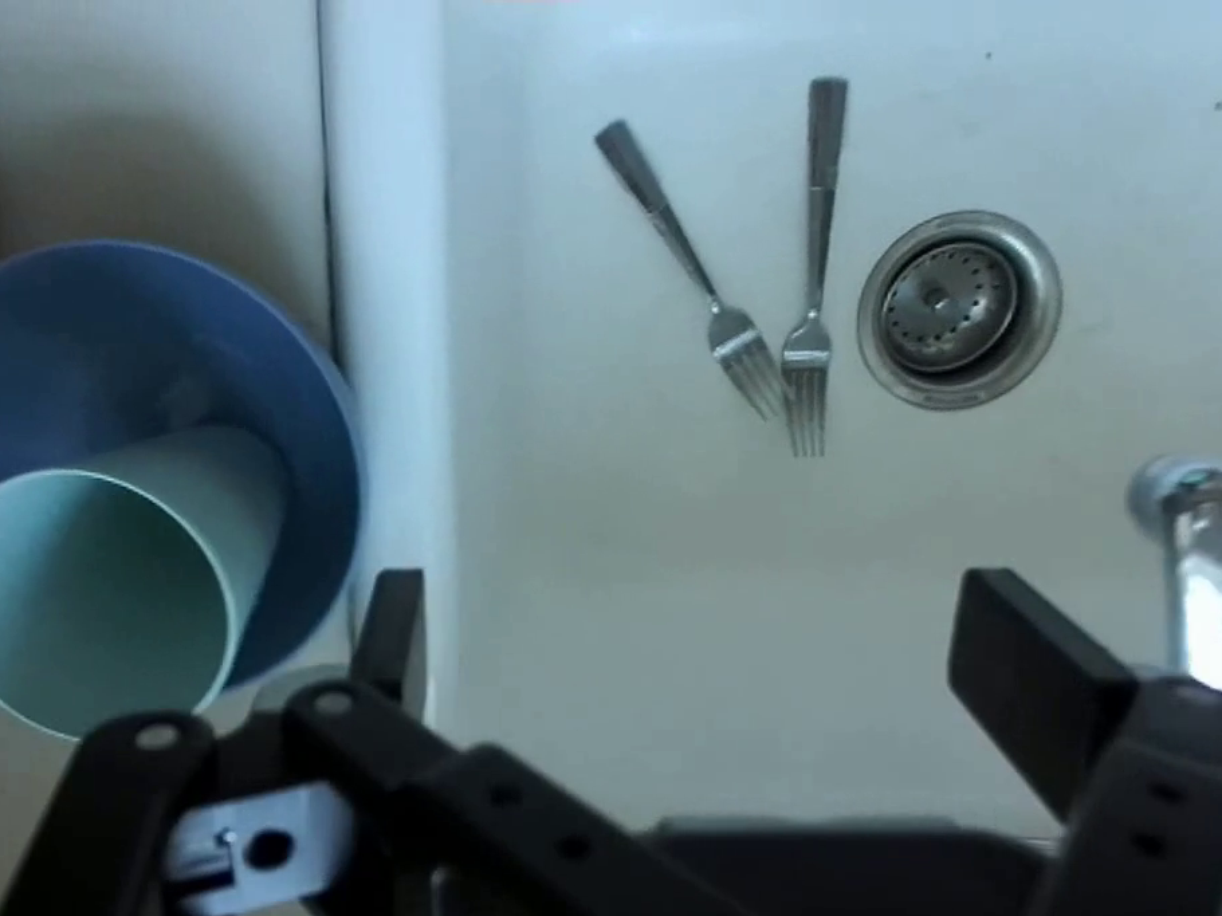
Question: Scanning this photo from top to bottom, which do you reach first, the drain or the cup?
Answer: the drain

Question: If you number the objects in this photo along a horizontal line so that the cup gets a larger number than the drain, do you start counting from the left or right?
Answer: right

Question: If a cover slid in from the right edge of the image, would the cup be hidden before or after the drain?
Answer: after

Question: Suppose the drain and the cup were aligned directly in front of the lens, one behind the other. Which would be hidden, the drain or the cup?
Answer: the drain

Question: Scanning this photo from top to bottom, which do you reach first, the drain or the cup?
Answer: the drain

